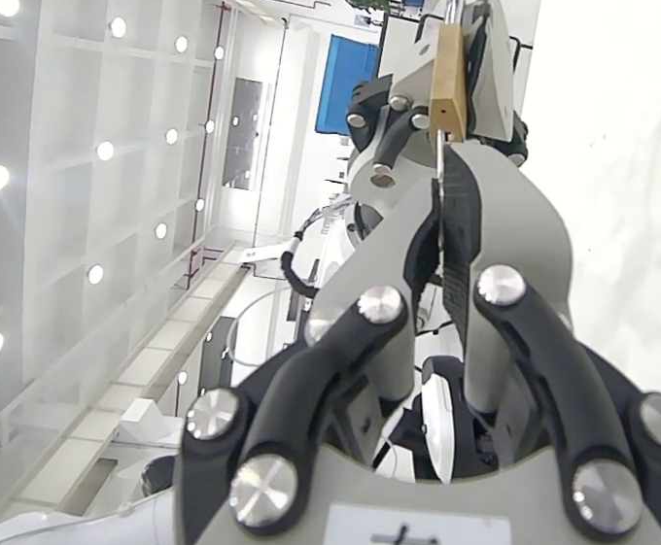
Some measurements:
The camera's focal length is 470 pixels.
> How far does the spot at pixel (85,392) lie from the point of view of this shot? (in m) Reply in plain English.
The depth of the spot at pixel (85,392) is 5.67 metres.
> How far back from the lens is the lock at (447,79)? (in m) Reply in plain English.
The range from the camera to the lock at (447,79) is 0.14 metres.
> distance camera the spot at pixel (112,338)
(in m) Reply in plain English.
From the lens, the spot at pixel (112,338) is about 5.95 metres away.
> Taking depth into account, what's the distance between the spot at pixel (152,513) and the lock at (447,79)? (in m) Reply in plain English.
The actual distance between the spot at pixel (152,513) and the lock at (447,79) is close to 0.53 metres.
> I'm trying to tell which is farther from the camera, the spot at pixel (70,186) or the spot at pixel (152,513). Reply in plain English.
Between the spot at pixel (70,186) and the spot at pixel (152,513), the one lying at greater depth is the spot at pixel (70,186).
